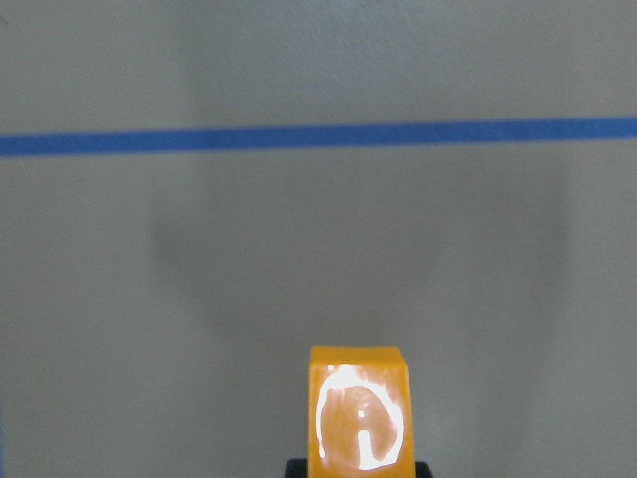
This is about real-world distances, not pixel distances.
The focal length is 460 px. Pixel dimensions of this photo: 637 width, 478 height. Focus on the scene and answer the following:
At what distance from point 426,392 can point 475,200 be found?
0.092 metres

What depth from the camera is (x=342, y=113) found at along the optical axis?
21.1 cm

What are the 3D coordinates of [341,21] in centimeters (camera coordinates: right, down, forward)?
(1.0, -9.8, 20.8)

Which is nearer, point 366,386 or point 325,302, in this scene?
point 366,386

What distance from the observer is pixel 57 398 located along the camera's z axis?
21.9cm

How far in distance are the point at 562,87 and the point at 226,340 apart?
0.634 ft

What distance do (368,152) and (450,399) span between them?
0.121 meters

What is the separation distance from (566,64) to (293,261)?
0.153 metres

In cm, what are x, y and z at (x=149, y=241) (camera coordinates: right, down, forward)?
(-7.9, 0.2, 21.5)

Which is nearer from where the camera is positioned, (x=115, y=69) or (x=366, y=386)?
(x=366, y=386)

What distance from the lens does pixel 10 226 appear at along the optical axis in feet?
0.709

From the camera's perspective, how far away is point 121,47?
0.692ft

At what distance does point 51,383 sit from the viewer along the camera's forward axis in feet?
0.719

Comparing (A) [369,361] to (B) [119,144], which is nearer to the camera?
(A) [369,361]

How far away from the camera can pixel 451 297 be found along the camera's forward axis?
0.214 metres

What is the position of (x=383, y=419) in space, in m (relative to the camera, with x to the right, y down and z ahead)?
(0.019, 0.053, 0.134)

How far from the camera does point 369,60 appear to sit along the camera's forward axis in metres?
0.209

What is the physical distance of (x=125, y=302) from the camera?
0.217 m

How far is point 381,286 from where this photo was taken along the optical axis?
8.42 inches

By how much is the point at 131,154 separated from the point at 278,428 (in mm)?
145

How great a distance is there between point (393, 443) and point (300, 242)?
104 millimetres
